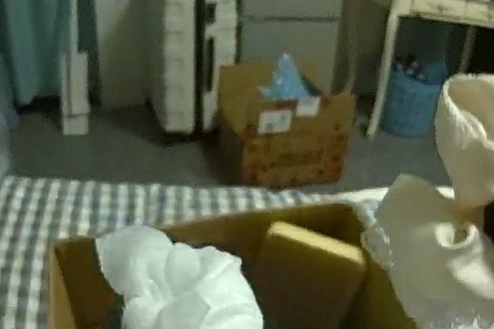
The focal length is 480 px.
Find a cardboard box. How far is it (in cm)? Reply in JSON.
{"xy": [275, 144], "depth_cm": 151.0}
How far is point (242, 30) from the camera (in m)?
1.594
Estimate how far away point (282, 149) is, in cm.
152.9
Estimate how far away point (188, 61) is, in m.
1.614
